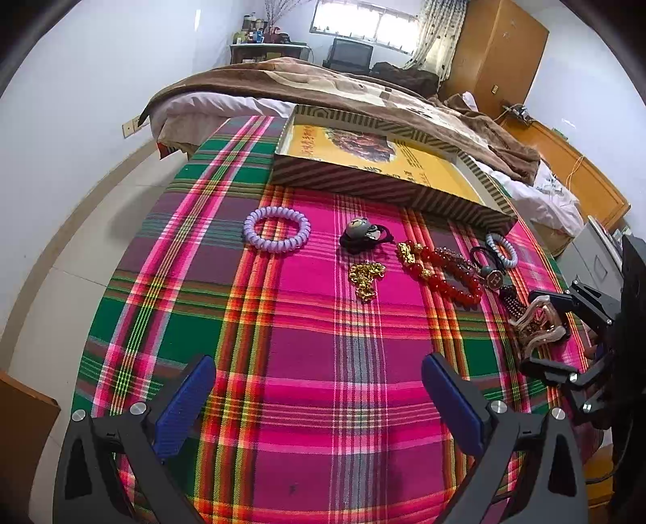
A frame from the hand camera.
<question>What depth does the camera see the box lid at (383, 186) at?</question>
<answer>About 234 mm</answer>
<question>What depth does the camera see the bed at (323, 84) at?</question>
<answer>About 787 mm</answer>
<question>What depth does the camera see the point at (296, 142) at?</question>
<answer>About 310 mm</answer>
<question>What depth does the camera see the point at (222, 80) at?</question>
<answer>About 560 mm</answer>
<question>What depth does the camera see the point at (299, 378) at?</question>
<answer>About 132 mm</answer>
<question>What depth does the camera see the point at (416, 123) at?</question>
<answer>About 742 mm</answer>
